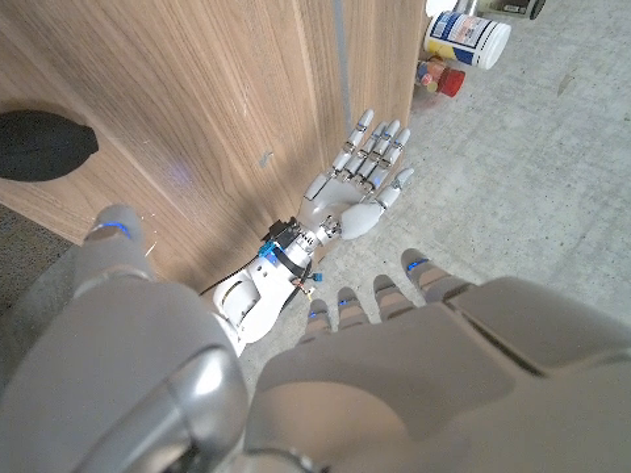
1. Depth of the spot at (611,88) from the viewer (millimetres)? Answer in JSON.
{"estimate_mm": 1078}
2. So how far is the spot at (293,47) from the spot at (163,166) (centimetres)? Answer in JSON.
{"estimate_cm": 24.3}
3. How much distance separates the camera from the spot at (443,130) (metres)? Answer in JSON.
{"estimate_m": 1.112}
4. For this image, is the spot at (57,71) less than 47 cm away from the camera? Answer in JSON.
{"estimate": true}
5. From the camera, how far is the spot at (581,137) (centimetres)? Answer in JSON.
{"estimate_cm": 101.4}
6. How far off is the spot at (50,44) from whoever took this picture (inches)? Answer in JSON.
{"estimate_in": 8.8}
